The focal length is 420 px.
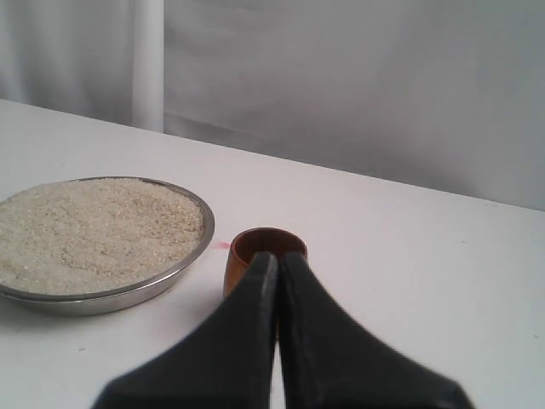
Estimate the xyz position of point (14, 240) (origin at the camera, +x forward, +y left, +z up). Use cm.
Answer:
(41.0, 24.8, -5.1)

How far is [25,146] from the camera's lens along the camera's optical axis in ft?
2.32

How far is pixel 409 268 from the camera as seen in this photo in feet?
1.58

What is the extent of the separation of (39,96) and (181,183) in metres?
0.57

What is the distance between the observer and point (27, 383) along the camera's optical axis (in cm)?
30.9

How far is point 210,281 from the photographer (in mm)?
429

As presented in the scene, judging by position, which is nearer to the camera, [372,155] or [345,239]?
[345,239]

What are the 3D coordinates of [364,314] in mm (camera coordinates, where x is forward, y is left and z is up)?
(406, -89, -122)

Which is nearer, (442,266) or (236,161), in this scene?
(442,266)

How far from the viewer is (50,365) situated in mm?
325

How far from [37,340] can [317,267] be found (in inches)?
10.71

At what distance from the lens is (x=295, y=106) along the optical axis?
0.83 meters

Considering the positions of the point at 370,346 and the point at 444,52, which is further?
the point at 444,52

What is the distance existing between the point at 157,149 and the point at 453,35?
53.4 cm

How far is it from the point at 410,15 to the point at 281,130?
1.030ft

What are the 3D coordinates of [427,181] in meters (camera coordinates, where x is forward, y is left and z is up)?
(0.795, -0.295, 0.012)

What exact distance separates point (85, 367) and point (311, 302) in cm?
30.4

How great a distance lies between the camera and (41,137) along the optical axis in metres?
0.74

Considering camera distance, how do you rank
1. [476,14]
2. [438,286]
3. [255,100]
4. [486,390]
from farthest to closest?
1. [255,100]
2. [476,14]
3. [438,286]
4. [486,390]

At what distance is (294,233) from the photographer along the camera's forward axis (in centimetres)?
52.8

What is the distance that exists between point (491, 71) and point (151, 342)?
2.170 feet

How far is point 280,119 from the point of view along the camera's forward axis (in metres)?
0.85

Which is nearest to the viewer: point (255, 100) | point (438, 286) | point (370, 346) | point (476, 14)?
point (370, 346)
